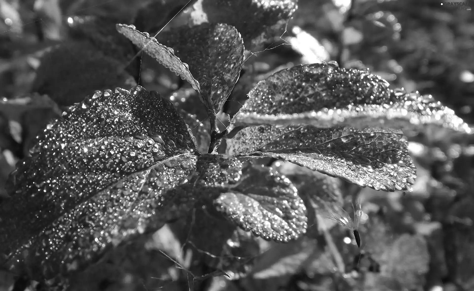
Prompt: How long is the sunlit leaf surface seen at <342, 101> in reality, in m? Just the number.
Response: 0.040

Prompt: The small upper leaf seen at <197, 57>, length end to end, in m? Just the number.
Response: 0.025

Prompt: Need the dew-covered leaf seen at <333, 152>'s length. I need it in m. Just the number.
Response: 0.035

Prompt: Work out how far the small upper leaf seen at <197, 57> is from the sunlit leaf surface seen at <342, 101>. I need it in m. Just the number.
Response: 0.029

